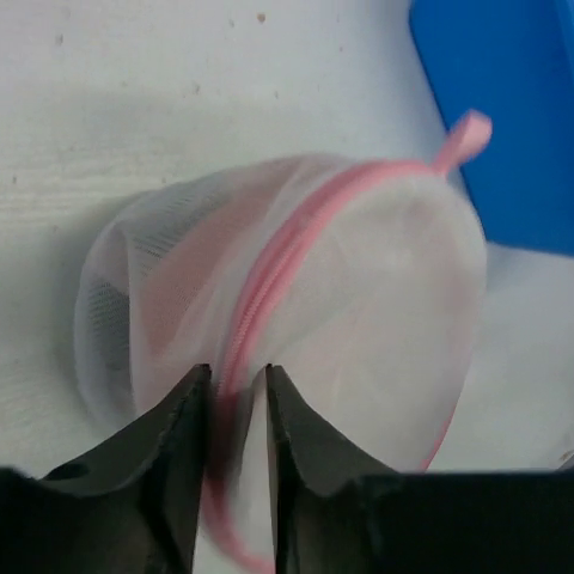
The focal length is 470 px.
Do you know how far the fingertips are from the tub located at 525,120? About 31.7 centimetres.
